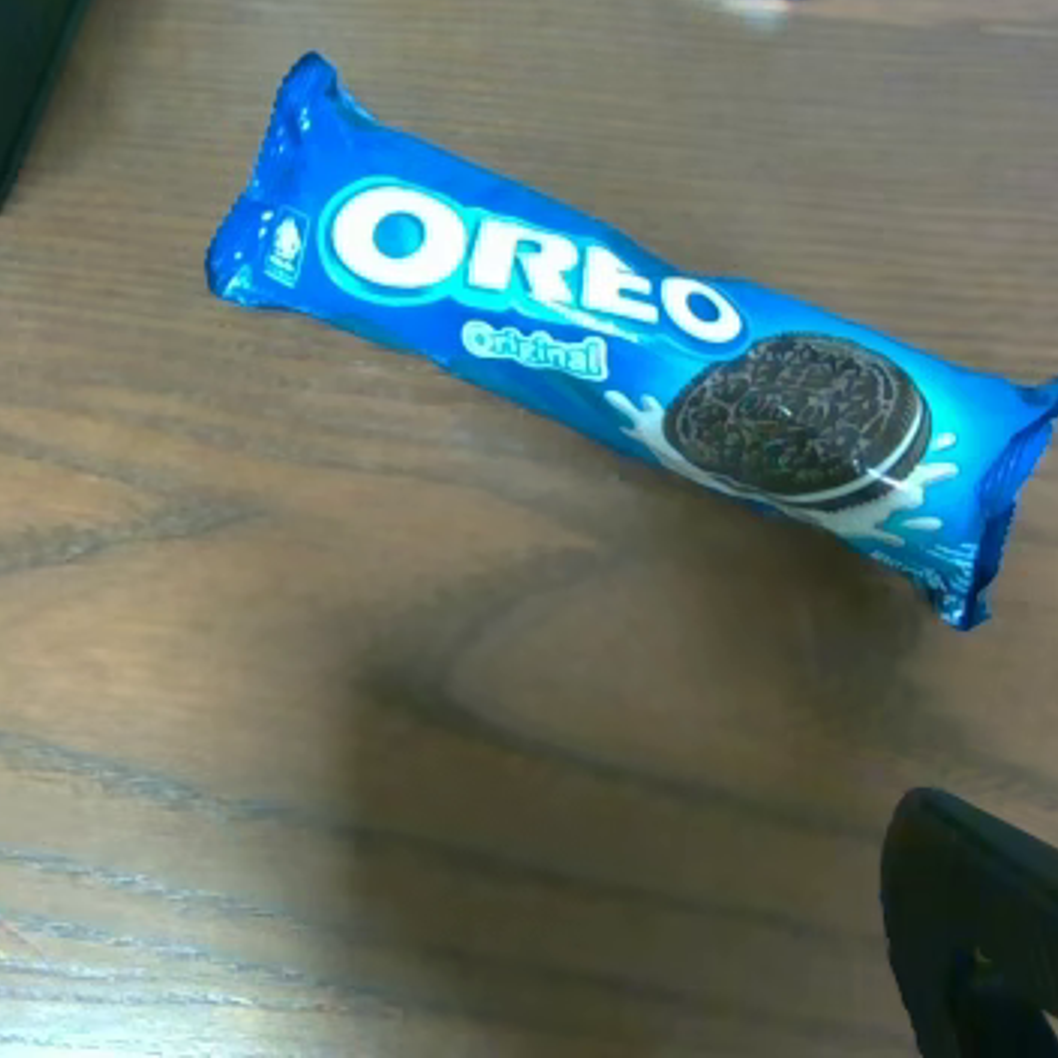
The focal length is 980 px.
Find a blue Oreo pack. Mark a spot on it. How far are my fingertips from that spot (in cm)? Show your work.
Where the fingertips would meet: pixel (391, 871), depth ≈ 9.5 cm
Blue Oreo pack: pixel (828, 425), depth ≈ 18.5 cm
Forward = object depth − fingertip depth = 18.5 − 9.5 = 9.0 cm
Right of the fingertips ≈ 8.3 cm
Down from the fingertips ≈ -5.2 cm
Distance = √(forward² + right² + down²) = √(9.0² + 8.3² + (-5.2)²) = 13.3 cm
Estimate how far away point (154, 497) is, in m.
0.22
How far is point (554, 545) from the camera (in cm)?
21.9
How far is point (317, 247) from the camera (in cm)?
21.2
